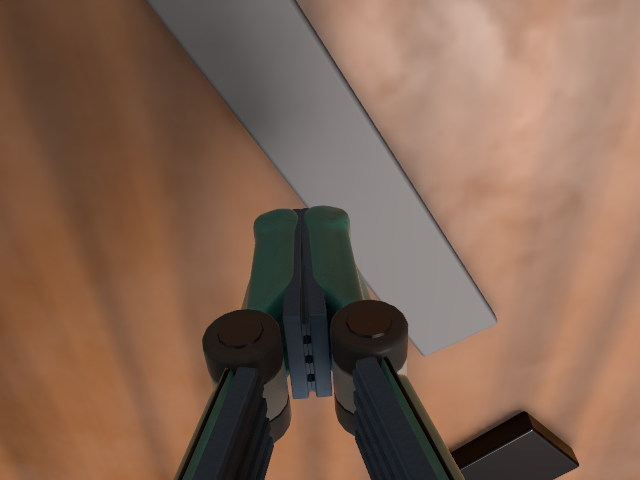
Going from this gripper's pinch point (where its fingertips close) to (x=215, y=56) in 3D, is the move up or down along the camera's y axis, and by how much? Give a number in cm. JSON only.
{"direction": "up", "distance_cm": 7.1}

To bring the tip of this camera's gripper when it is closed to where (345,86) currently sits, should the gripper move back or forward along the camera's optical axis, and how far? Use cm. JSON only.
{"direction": "forward", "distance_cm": 5.0}

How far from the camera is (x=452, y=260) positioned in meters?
0.227

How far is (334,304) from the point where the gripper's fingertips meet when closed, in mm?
27

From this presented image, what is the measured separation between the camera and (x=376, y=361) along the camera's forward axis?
9.4 centimetres

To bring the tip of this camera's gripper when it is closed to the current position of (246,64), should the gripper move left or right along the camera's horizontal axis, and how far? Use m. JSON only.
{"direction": "left", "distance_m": 0.021}

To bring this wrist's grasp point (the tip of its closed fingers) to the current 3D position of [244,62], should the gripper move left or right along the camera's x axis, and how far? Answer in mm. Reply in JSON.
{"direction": "left", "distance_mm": 22}

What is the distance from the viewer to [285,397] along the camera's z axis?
107 mm

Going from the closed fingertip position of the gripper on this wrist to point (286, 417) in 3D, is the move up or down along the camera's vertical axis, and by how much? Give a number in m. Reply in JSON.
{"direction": "down", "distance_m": 0.028}

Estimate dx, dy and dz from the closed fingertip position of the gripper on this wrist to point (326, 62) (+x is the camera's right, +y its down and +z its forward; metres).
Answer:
(0.006, -0.069, 0.045)

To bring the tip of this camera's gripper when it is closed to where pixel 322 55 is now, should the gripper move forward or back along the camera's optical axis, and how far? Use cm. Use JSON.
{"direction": "forward", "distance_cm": 4.4}

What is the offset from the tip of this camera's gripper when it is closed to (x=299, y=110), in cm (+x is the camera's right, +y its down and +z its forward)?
(-0.4, -5.5, 5.4)

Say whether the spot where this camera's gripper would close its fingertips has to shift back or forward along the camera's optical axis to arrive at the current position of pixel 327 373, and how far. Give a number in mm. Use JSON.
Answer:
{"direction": "back", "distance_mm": 23}

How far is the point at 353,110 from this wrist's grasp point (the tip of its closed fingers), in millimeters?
79

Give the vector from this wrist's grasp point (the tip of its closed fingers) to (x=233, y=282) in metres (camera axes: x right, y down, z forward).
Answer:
(-0.036, 0.010, 0.106)

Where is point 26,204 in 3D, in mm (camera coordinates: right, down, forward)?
(-121, -15, 218)

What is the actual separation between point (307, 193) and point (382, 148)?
3.4cm

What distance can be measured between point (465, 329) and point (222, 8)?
172mm

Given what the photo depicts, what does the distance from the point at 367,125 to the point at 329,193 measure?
0.031m

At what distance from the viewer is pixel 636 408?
294 mm
